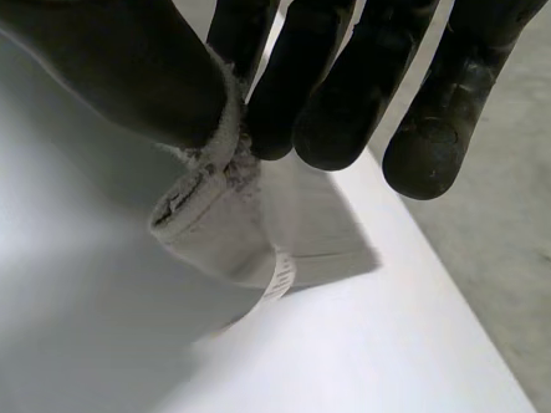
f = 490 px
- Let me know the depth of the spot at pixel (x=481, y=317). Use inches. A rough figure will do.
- That's 24 inches.
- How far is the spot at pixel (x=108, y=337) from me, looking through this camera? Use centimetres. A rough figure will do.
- Looks like 23 centimetres.
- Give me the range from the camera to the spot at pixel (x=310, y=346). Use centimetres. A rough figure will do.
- Around 34 centimetres.
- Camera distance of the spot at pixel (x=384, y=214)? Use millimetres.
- Somewhere near 578 millimetres.
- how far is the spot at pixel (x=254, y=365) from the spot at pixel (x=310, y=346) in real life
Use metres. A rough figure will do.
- Roughly 0.06 metres.
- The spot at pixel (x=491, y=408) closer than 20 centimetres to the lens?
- No
